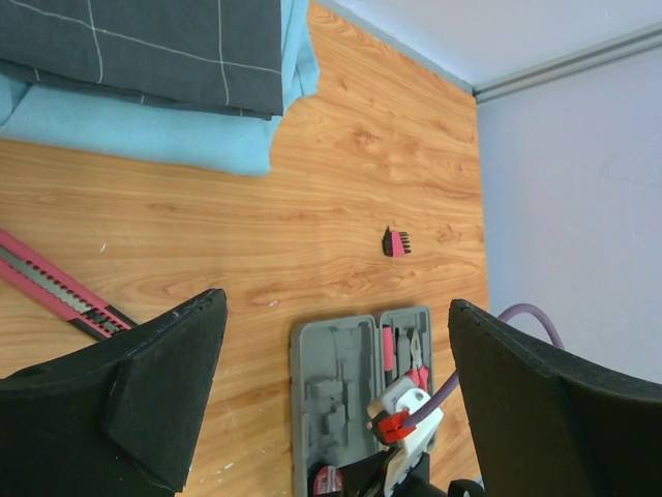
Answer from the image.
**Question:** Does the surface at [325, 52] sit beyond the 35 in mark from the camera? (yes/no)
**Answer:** no

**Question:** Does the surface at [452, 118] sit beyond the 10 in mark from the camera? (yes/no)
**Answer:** yes

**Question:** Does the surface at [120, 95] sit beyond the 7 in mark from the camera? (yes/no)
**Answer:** yes

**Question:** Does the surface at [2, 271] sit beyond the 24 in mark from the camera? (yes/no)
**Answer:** no

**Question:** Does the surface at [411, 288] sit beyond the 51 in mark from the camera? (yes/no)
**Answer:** no

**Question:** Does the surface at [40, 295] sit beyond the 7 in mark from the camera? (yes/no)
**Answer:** yes

